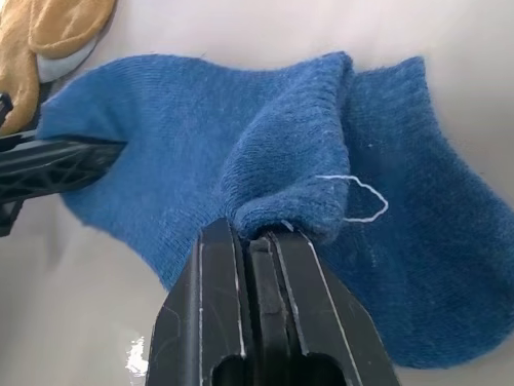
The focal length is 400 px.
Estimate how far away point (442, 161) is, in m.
0.119
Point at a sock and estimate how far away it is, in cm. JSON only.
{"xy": [246, 147], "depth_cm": 10.9}
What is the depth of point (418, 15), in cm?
14.3
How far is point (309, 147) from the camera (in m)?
0.102
